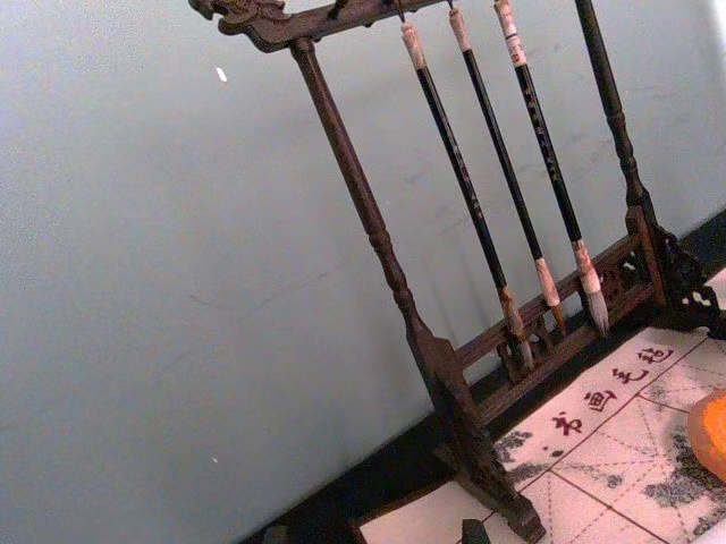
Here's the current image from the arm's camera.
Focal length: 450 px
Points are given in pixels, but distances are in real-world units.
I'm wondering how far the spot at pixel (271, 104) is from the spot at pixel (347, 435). 0.298 m
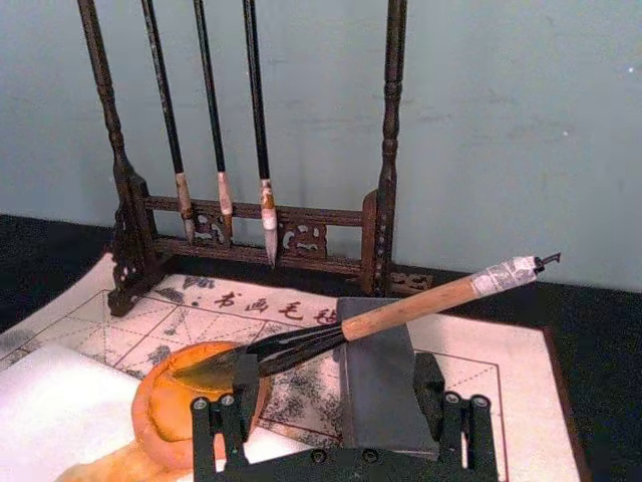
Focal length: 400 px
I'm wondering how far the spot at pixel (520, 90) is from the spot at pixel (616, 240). 0.178 m
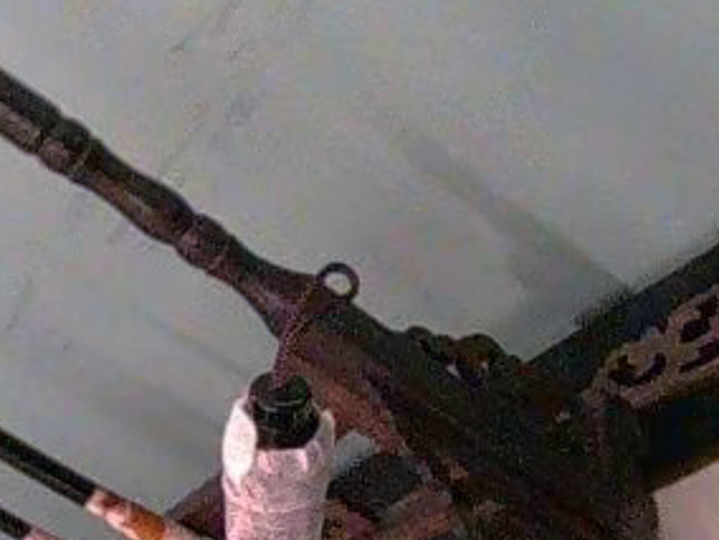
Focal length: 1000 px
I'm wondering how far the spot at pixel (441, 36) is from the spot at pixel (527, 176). 0.063 m
